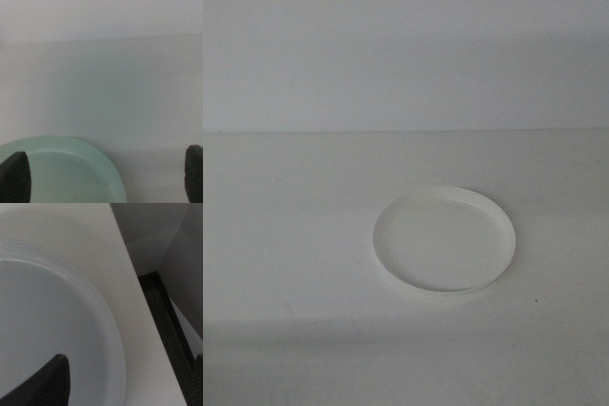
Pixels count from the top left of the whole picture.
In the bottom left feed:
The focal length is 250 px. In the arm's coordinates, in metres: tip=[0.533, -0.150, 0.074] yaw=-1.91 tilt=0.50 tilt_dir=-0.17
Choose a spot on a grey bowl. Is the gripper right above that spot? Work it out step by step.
Grey bowl: pixel (4, 327)
Going straight down, the gripper lands at: (135, 359)
Gap right in the image ≈ -0.102 m
Gap up in the image ≈ 0.024 m
Image right, in the arm's axes = (cos(yaw), sin(yaw)) = (cos(-1.91), sin(-1.91)) = (-0.333, -0.943)
Image up, in the arm's axes = (-sin(yaw), cos(yaw)) = (0.943, -0.333)
Move = gap right × image right + gap up × image up = -0.102 × (-0.333, -0.943) + 0.024 × (0.943, -0.333) = (0.057, 0.088) m
Goal = tip + move = (0.533, -0.150) + (0.057, 0.088) = (0.590, -0.062) m
Distance to move = √(0.057² + 0.088²) = 0.105 m
Lined up (within 0.02 m)? 0.105 ≥ 0.02, so no
